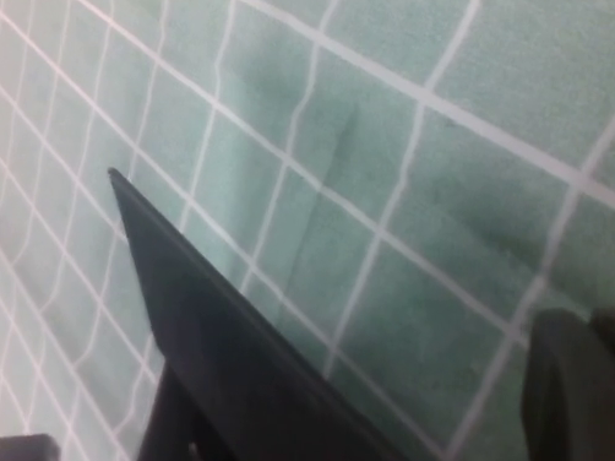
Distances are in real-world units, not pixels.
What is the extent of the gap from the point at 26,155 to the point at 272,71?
226mm

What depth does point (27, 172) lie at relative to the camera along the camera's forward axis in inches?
16.71

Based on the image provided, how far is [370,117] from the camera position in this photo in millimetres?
220

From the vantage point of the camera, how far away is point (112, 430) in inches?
13.53

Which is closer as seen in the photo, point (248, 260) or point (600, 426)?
point (600, 426)

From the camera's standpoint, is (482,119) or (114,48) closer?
(482,119)

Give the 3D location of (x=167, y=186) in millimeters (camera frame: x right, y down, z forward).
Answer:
(-58, -18, 306)

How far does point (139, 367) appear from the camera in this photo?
326 millimetres

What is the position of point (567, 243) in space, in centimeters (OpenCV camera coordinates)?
(6.1, 0.3, 17.5)

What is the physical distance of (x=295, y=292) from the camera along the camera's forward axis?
0.24 metres

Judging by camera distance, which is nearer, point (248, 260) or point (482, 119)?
point (482, 119)

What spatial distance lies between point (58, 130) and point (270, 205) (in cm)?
18.5

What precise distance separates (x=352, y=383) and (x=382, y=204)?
5.5 cm

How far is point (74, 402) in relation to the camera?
14.78 inches

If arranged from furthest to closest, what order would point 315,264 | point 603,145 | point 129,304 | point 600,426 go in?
1. point 129,304
2. point 315,264
3. point 603,145
4. point 600,426

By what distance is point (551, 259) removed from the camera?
17.8 centimetres

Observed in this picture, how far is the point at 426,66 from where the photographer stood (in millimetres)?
203

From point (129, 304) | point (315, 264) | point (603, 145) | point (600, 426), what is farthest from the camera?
point (129, 304)

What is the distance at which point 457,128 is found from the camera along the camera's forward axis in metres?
0.20

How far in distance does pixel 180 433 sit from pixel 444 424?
91mm

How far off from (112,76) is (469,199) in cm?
20.9

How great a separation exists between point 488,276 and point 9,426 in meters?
0.36

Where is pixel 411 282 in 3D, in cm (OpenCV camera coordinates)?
(2.9, 1.5, 20.9)
